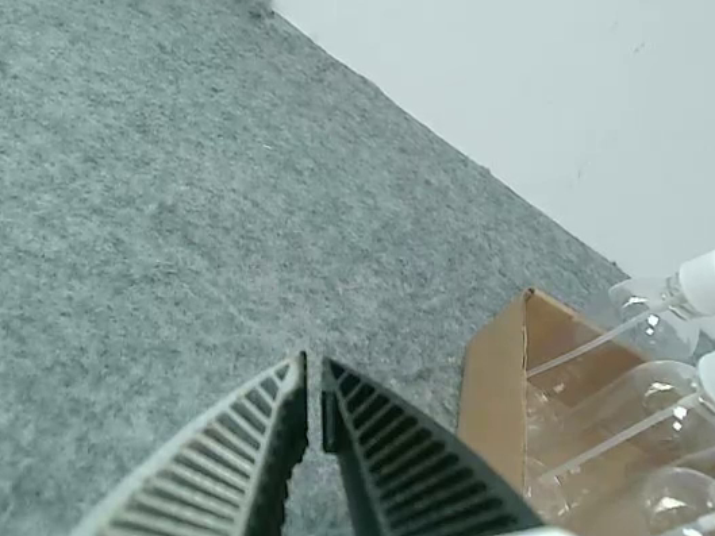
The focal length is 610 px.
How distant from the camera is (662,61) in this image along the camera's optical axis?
0.462 metres

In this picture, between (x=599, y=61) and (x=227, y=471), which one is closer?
(x=227, y=471)

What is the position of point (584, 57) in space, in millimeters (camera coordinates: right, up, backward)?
(179, 166, -482)

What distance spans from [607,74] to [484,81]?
3.83 inches

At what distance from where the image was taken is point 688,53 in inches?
17.79

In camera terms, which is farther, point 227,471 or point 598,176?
point 598,176

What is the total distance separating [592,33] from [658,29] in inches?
1.82

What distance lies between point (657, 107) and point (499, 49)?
0.438ft

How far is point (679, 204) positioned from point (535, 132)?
13.8 centimetres

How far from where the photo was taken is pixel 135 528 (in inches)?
3.31

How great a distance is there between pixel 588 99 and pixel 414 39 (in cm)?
15.3

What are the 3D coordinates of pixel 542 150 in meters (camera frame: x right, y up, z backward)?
(0.164, 0.104, -0.538)

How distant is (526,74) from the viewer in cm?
50.5

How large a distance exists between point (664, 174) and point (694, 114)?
0.056m

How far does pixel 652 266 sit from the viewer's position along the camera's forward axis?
22.39 inches

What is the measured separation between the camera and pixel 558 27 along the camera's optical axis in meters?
0.475

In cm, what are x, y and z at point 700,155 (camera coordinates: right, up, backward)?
(27.9, 9.1, -49.3)

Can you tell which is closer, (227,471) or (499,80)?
(227,471)

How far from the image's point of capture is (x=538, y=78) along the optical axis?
0.504 meters

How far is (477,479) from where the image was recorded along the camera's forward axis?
0.301ft

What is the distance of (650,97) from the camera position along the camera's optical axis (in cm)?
48.1
